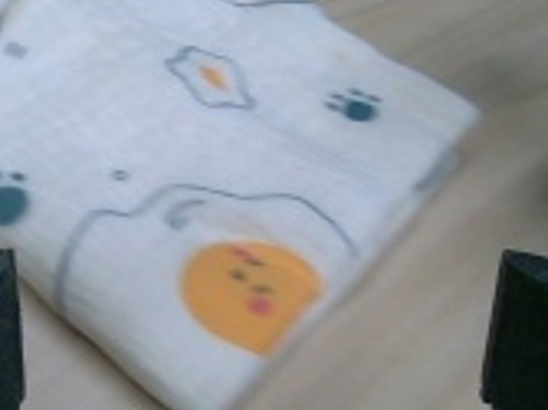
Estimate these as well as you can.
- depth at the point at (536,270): 92 mm.
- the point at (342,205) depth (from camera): 203 mm.
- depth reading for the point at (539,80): 313 mm.
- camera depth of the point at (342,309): 194 mm.
